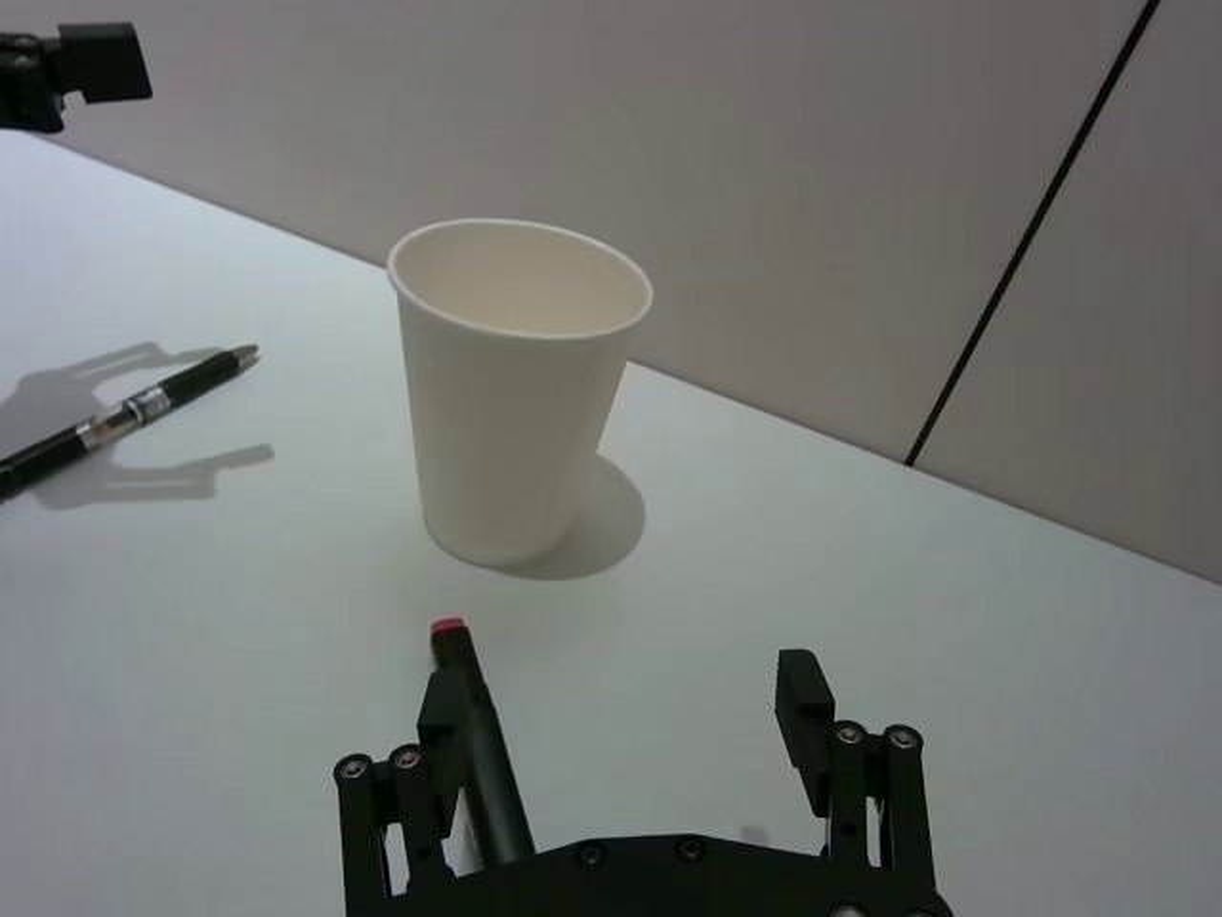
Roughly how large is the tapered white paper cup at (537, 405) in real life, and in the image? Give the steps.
Physical size ≈ 13.4 cm
Opposite edges: (510, 220), (557, 542)
Size in pixels = √((557 − 510)² + (542 − 220)²) = 325 px
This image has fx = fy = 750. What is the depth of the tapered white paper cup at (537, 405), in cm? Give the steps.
Depth = focal length × physical size / size in pixels = 750 × 13.4 / 325 = 30.9 cm
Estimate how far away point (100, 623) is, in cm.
26.3
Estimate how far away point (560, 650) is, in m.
0.296
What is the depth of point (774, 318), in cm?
41.5
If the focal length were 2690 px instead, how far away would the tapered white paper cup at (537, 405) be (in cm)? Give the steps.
Depth = focal length × physical size / size in pixels = 2690 × 13.4 / 325 = 110.9 cm
